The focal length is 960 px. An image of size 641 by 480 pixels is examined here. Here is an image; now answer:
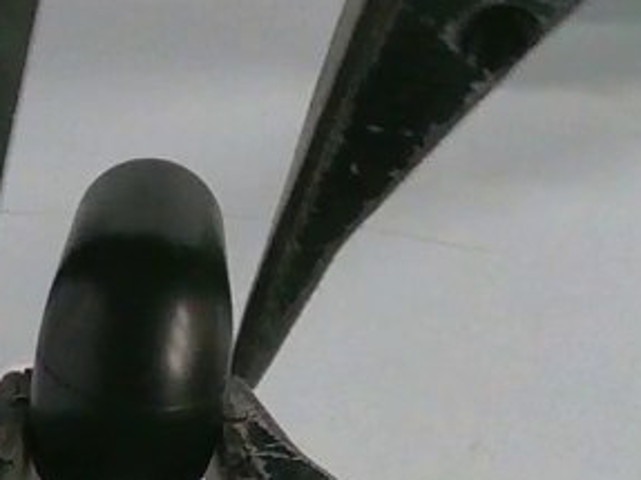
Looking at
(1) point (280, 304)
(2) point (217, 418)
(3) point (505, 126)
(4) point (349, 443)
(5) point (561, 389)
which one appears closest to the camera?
(2) point (217, 418)

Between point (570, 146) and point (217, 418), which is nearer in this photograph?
point (217, 418)

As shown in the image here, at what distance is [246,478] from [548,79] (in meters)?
0.458

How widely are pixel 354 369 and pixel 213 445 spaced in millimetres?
322

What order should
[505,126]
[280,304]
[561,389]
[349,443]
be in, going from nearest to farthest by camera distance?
1. [280,304]
2. [349,443]
3. [561,389]
4. [505,126]

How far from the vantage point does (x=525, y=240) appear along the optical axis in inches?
19.08

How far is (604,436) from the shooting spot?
17.58 inches

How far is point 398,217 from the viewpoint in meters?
0.479

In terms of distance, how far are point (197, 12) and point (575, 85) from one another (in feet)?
0.653

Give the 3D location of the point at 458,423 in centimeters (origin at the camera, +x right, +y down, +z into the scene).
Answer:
(5.8, 8.1, 43.8)

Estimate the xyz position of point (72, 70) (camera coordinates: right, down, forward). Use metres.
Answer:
(-0.129, -0.088, 0.487)

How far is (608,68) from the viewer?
1.763ft

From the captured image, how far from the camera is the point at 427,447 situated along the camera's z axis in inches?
16.96

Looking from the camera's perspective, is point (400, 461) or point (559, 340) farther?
point (559, 340)

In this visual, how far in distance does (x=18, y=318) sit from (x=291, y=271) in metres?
0.318

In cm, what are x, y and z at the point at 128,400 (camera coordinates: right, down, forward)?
(-2.3, 2.0, 11.4)

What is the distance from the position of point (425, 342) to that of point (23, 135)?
21.9 cm

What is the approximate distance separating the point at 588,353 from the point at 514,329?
34mm

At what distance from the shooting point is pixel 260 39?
51.3 centimetres

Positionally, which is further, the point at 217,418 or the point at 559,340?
the point at 559,340

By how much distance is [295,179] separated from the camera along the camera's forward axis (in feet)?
0.424

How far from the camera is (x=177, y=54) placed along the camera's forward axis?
50.1cm

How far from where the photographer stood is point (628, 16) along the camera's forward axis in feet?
1.819
